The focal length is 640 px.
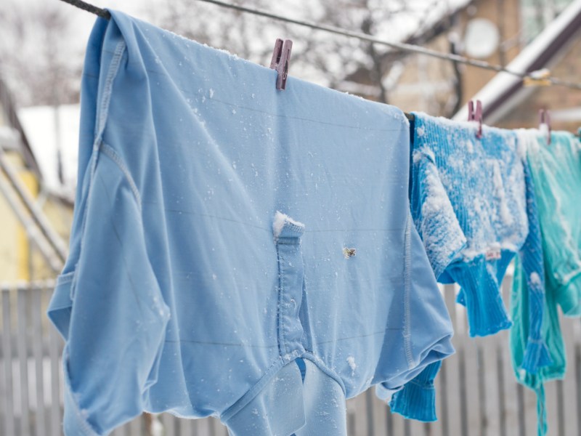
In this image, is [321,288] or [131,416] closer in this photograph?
[131,416]

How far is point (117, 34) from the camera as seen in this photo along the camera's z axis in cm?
81

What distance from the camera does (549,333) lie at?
5.85ft

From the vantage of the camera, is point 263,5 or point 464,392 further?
point 263,5

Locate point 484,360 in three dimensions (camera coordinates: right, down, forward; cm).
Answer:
(98, 71, 322)

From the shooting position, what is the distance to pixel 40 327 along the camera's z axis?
3.47 metres

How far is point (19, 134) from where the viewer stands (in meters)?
6.92

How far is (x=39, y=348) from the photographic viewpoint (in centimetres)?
349

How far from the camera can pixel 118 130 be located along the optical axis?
0.79 meters

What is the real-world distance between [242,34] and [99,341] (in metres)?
5.81

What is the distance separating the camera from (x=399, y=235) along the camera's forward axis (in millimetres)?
1262

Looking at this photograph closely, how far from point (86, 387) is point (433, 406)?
0.87 m

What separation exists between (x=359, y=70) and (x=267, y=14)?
526 centimetres

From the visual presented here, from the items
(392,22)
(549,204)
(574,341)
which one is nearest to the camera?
(549,204)

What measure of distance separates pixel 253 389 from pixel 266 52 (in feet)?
18.2

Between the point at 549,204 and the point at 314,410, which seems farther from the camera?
the point at 549,204

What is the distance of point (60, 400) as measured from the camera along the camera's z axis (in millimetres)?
3527

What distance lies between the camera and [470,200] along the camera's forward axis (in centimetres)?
147

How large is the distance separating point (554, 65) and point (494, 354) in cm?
293

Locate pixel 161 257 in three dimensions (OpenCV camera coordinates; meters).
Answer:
(-0.16, 0.05, 0.82)

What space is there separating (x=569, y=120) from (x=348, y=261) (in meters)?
4.68

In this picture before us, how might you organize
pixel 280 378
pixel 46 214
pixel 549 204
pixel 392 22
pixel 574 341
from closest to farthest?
pixel 280 378 < pixel 549 204 < pixel 574 341 < pixel 392 22 < pixel 46 214

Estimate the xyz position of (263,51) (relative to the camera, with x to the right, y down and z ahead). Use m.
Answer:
(-0.26, -1.61, 6.20)
